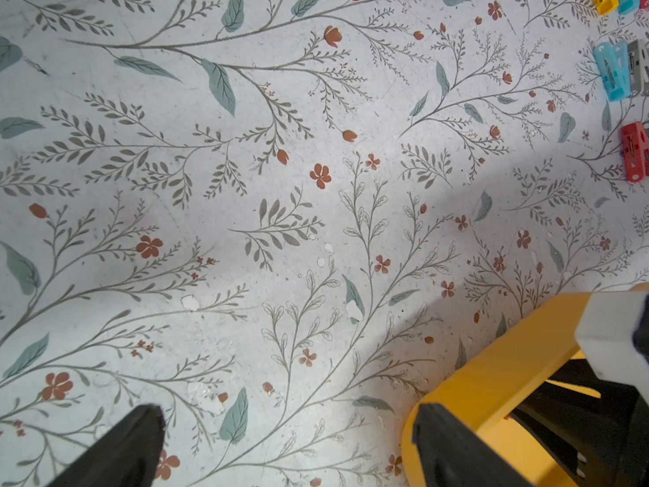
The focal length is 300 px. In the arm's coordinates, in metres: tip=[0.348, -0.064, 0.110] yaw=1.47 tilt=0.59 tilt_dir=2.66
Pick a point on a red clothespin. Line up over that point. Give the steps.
Red clothespin: at (640, 159)
Spot straight below the gripper: (263, 341)
Offset right in the image ≈ 0.390 m
Offset up in the image ≈ 0.154 m
Image right, in the arm's axes = (cos(yaw), sin(yaw)) = (cos(1.47), sin(1.47)) = (0.101, 0.995)
Image up, in the arm's axes = (-sin(yaw), cos(yaw)) = (-0.995, 0.101)
Move = offset right × image right + offset up × image up = 0.390 × (0.101, 0.995) + 0.154 × (-0.995, 0.101) = (-0.114, 0.404) m
New position = tip + move = (0.348, -0.064) + (-0.114, 0.404) = (0.234, 0.340) m
Length of the move = √((-0.114)² + 0.404²) = 0.420 m
Lined up before moving (within 0.02 m)? 0.420 ≥ 0.02, so no
